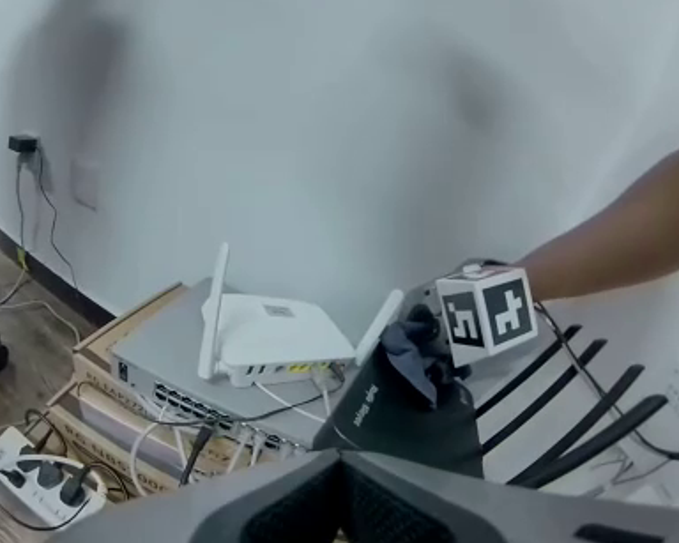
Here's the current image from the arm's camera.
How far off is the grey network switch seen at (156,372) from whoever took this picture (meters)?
0.211m.
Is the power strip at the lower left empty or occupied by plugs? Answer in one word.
Occupied
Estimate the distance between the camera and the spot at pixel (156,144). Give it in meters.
0.404m.
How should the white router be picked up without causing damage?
Unplug its cables first, then lift it by its body rather than by its antennas.
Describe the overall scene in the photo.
Networking equipment is stacked on cardboard boxes beside a pale wall, with cables running from the devices and a power strip at the lower left. A person's arm reaches in from the right, with a cube bearing black-and-white marker patterns near the hand. Dark gripper parts show along the bottom edge.
